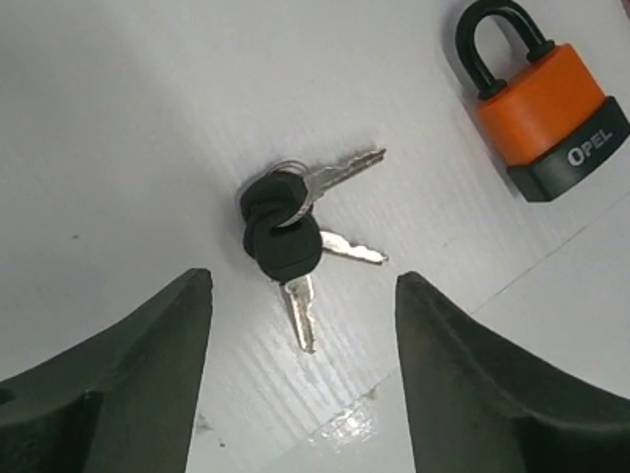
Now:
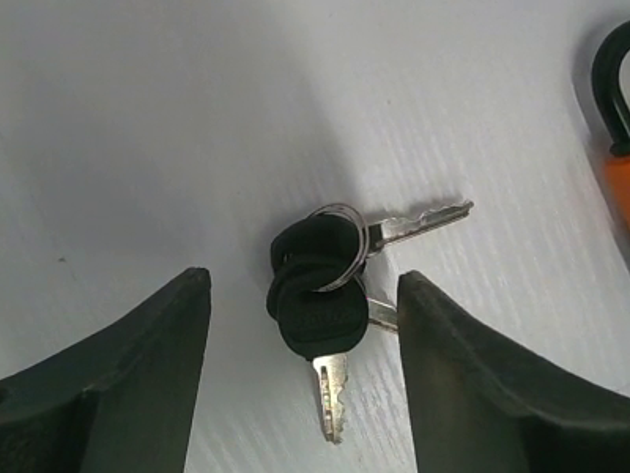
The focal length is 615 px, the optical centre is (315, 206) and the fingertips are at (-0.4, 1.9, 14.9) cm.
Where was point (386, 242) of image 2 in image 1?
[326, 187]
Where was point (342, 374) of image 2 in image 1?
[308, 293]
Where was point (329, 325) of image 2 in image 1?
[294, 253]
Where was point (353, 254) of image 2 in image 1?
[304, 197]
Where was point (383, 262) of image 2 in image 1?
[326, 202]
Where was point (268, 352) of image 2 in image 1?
[248, 278]
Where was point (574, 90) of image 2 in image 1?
[445, 57]
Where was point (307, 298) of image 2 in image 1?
[274, 233]
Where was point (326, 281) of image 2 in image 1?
[286, 217]
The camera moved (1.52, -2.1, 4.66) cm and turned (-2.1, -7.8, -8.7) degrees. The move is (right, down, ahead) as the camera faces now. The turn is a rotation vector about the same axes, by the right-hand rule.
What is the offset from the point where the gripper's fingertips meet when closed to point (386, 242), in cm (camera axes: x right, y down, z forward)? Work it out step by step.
In image 1: (326, 187)
Lens distortion: small
With the camera's turn undone = (326, 187) rotated by (2.1, 7.8, 8.7) degrees = (415, 172)
Shift in y = 172 − 242 = -70 px
Pixels from centre = 172 − 206 = -34 px
Depth = (focal length × move down − pixels from centre × move ahead) / shift = (615 × (-2.1) − (-34) × 4.66) / (-70) = (-1291.5 − (-158.44)) / (-70) = -1133.06 / (-70) = 16.2 cm
Right of the camera = (x − centre x) × depth / focal length = (386 − 315) × 16.2 / 615 = 1.9 cm
Down from the camera = (y − centre y) × depth / focal length = (242 − 206) × 16.2 / 615 = 0.9 cm
Offset = (right, down, depth) − fingertips = (1.9, 0.9, 16.2) − (-0.4, 1.9, 14.9) = (2.3, -1.0, 1.3) cm
Is that point where the fingertips would close? maybe
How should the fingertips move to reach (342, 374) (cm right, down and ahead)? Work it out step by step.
In image 1: (308, 293)
Lens distortion: small
With the camera's turn undone = (308, 293) rotated by (2.1, 7.8, 8.7) degrees = (380, 275)
Shift in y = 275 − 374 = -99 px
Pixels from centre = 275 − 206 = 69 px
Depth = (focal length × move down − pixels from centre × move ahead) / shift = (615 × (-2.1) − 69 × 4.66) / (-99) = (-1291.5 − 321.54) / (-99) = -1613.04 / (-99) = 16.3 cm
Right of the camera = (x − centre x) × depth / focal length = (342 − 315) × 16.3 / 615 = 0.7 cm
Down from the camera = (y − centre y) × depth / focal length = (374 − 206) × 16.3 / 615 = 4.5 cm
Offset = (right, down, depth) − fingertips = (0.7, 4.5, 16.3) − (-0.4, 1.9, 14.9) = (1.1, 2.6, 1.4) cm
Is that point where the fingertips would close? no
